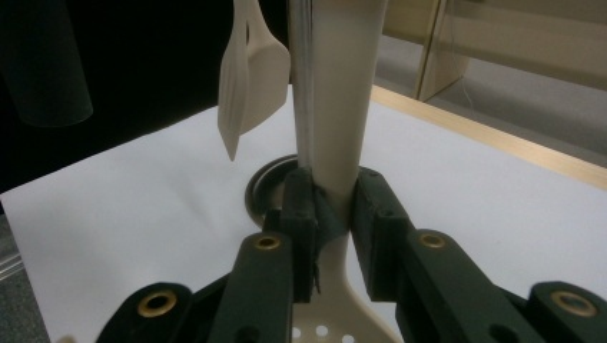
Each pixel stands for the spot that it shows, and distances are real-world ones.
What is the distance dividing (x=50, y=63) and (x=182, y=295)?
9.5 centimetres

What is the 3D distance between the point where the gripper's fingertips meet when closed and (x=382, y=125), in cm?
38.1

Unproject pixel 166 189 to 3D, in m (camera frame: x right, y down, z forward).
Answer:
(-0.162, 0.020, 0.372)

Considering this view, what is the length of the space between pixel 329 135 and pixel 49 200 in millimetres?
410

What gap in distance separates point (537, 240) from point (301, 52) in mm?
291

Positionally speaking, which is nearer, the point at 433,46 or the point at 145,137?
the point at 145,137

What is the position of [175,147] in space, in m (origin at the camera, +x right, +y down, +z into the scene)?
(-0.177, -0.035, 0.434)

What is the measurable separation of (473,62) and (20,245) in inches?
98.04

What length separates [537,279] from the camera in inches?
10.82

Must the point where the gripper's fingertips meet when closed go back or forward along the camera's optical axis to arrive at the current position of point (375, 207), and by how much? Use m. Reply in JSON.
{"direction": "back", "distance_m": 0.031}

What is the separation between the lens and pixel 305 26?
0.790 feet

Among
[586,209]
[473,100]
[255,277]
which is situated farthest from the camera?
[473,100]

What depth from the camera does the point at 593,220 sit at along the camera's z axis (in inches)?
12.67

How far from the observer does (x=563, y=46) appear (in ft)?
4.00

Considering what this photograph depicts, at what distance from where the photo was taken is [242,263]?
2.54 inches

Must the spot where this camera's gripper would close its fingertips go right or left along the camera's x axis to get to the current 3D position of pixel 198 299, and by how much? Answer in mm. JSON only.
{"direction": "left", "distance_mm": 30}

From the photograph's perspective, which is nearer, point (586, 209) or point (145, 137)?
point (586, 209)

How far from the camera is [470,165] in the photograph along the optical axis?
1.290 feet

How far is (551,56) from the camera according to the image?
4.134ft

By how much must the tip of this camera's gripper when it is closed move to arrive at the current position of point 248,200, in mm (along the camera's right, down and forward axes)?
(-70, 24, 238)

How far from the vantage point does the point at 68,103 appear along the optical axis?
11.0cm

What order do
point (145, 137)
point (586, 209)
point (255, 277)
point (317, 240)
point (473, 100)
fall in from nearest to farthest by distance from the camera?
point (255, 277), point (317, 240), point (586, 209), point (145, 137), point (473, 100)

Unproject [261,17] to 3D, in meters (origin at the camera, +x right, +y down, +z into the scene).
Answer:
(-0.036, -0.138, 0.276)

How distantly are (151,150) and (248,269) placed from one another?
42.2 cm

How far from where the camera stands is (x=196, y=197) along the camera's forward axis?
1.181 feet

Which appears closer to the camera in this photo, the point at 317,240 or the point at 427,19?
the point at 317,240

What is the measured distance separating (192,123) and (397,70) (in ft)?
6.04
